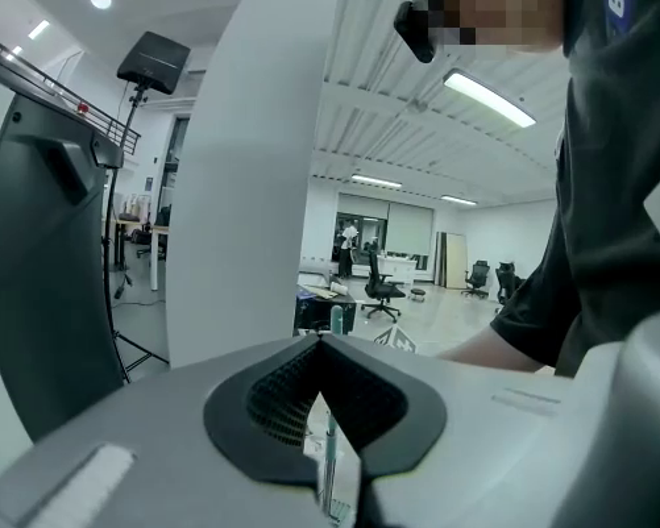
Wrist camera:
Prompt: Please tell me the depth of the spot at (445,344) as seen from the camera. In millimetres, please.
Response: 2320

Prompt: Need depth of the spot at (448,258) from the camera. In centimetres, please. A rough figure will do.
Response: 482

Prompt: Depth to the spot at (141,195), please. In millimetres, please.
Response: 4342

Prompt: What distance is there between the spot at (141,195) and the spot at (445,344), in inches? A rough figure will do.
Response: 319

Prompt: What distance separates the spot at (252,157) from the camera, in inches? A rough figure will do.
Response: 11

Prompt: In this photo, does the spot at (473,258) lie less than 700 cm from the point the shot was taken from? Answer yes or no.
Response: yes

